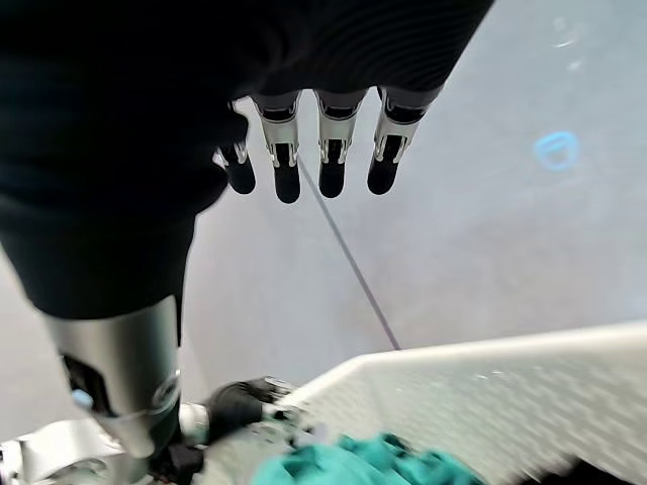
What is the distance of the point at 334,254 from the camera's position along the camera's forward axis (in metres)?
0.735

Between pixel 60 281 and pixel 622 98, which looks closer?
pixel 60 281

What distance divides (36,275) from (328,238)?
0.697 meters

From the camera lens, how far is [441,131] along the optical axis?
1.735 feet

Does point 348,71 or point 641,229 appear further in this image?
point 641,229

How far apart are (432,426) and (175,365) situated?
0.886ft

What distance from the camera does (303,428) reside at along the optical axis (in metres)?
0.343

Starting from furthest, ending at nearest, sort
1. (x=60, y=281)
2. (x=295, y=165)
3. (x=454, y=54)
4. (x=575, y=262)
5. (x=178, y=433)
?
1. (x=575, y=262)
2. (x=178, y=433)
3. (x=295, y=165)
4. (x=454, y=54)
5. (x=60, y=281)

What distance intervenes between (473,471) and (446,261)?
36.4cm

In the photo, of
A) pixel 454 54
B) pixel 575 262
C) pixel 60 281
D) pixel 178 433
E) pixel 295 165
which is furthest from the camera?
pixel 575 262

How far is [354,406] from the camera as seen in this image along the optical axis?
36.1 cm

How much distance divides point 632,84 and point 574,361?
376mm

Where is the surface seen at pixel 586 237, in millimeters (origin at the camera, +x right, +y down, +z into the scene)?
(359, -26, 410)

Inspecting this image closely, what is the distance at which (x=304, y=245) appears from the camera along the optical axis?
805 mm

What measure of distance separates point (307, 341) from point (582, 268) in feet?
1.939

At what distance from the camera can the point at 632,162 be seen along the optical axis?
1.210 ft

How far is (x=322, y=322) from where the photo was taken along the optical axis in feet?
2.585

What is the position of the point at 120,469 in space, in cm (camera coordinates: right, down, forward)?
(-14.1, 15.9, 24.0)

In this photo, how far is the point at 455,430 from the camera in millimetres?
265

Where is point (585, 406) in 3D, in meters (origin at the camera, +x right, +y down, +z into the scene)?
(0.159, 0.085, 0.181)

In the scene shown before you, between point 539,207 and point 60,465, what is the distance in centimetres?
58.1

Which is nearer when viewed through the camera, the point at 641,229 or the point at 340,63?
the point at 340,63

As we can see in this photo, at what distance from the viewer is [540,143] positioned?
43.4 centimetres
